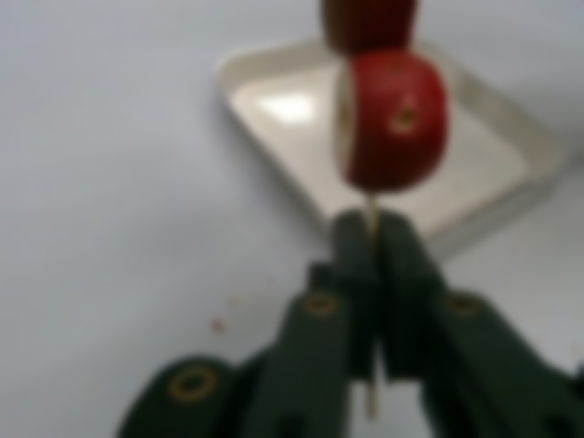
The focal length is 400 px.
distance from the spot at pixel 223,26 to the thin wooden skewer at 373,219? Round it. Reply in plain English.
About 24 centimeters apart.
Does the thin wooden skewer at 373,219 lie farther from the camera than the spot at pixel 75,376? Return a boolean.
False
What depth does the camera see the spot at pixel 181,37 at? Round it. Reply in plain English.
About 26 centimeters from the camera.
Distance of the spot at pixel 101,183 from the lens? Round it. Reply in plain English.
Somewhere near 18 centimeters.
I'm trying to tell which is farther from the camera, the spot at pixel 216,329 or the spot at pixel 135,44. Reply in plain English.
My answer is the spot at pixel 135,44.
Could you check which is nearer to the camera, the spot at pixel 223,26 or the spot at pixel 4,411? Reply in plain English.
the spot at pixel 4,411
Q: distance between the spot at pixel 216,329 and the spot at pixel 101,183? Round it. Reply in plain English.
Estimated: 9 centimeters.
